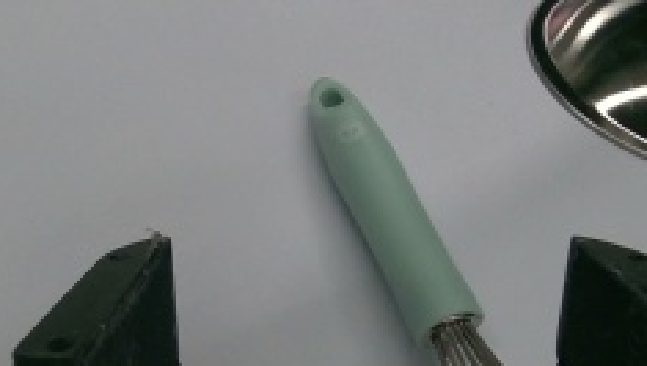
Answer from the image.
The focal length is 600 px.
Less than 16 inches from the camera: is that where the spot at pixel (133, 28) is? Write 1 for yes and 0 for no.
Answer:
1
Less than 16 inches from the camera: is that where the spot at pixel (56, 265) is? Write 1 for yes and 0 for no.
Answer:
1
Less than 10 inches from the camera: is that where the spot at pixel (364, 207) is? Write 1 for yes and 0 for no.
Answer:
1
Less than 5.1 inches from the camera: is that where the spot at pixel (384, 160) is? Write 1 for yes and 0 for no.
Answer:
0
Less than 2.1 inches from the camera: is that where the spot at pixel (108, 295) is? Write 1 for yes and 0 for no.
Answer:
0
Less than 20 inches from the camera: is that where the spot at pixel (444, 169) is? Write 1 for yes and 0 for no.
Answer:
1
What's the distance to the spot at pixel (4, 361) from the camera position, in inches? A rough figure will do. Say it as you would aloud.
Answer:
seven inches
